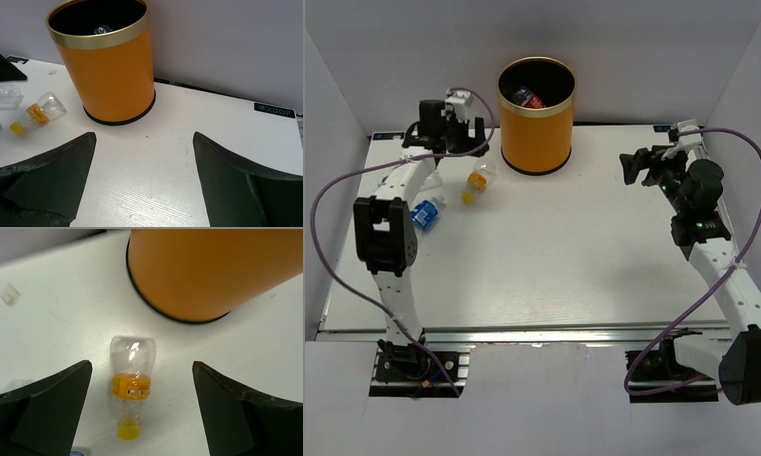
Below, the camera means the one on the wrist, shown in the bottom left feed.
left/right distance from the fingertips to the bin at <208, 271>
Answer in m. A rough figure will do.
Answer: Right: 0.06 meters
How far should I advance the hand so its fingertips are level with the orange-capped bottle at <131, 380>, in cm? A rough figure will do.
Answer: 4 centimeters
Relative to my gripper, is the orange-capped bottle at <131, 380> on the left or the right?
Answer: Left
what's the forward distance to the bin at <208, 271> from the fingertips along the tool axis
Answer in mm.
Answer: 86 millimeters
